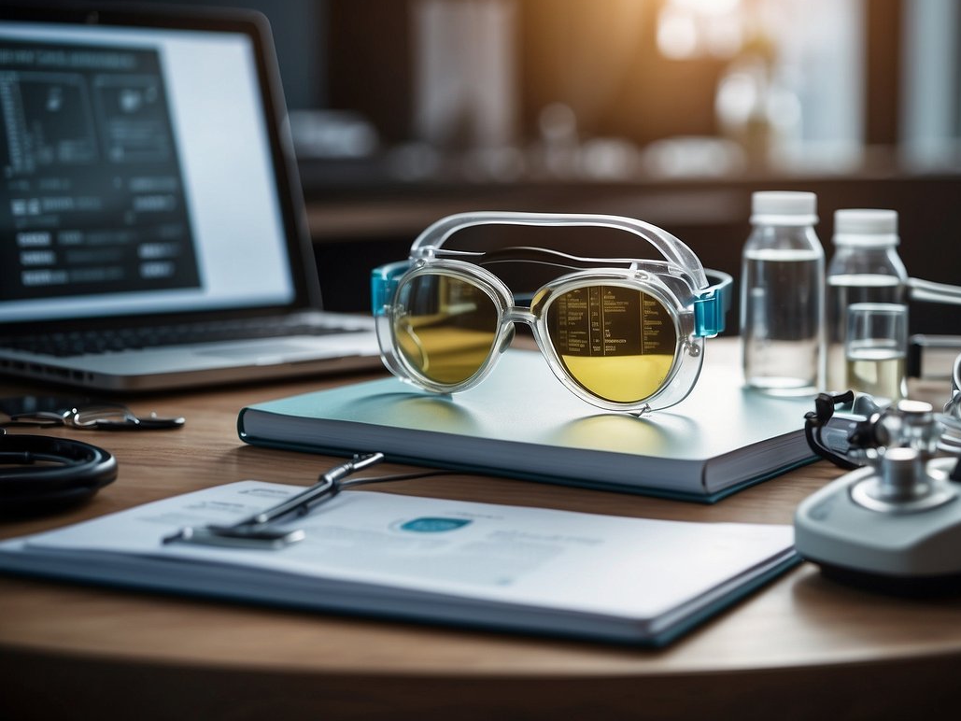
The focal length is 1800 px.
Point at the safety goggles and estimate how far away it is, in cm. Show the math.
Location: (565, 313)
Endpoints: (375, 303), (722, 323)
Size in the image = √((722 - 375)² + (323 - 303)²) = 348 px
Physical size ≈ 15.9 cm
Depth = focal length · physical size / size in the image = 1800 · 15.9 / 348 = 82.2 cm
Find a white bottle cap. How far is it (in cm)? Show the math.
Location: (866, 227)
Endpoints: (834, 225), (897, 230)
Size in the image = √((897 - 834)² + (230 - 225)²) = 63 px
Physical size ≈ 3.2 cm
Depth = focal length · physical size / size in the image = 1800 · 3.2 / 63 = 91.4 cm
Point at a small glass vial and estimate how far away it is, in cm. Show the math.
Location: (783, 294)
Endpoints: (783, 192), (783, 394)
Size in the image = 394 - 192 = 202 px
Physical size ≈ 10.8 cm
Depth = focal length · physical size / size in the image = 1800 · 10.8 / 202 = 96.2 cm
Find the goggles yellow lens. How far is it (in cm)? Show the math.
Location: (613, 341)
Endpoints: (549, 304), (669, 373)
Size in the image = √((669 - 549)² + (373 - 304)²) = 138 px
Physical size ≈ 6.2 cm
Depth = focal length · physical size / size in the image = 1800 · 6.2 / 138 = 80.9 cm
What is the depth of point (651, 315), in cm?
80.8
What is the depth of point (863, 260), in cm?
96.1
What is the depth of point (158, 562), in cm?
64.3
